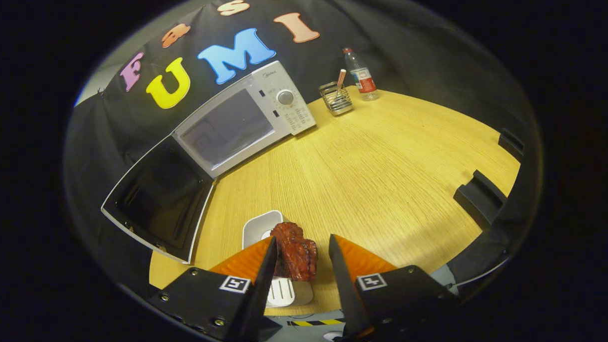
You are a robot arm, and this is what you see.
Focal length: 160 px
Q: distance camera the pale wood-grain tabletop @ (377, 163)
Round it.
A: 10 inches
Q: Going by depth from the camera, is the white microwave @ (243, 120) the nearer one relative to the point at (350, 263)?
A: no
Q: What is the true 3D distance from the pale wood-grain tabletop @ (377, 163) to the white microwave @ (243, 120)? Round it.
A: 14 inches
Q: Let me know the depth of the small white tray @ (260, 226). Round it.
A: 8 inches
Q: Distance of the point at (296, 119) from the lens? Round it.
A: 16 inches
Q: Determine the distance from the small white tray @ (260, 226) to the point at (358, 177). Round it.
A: 7 inches
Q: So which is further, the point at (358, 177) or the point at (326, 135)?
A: the point at (326, 135)
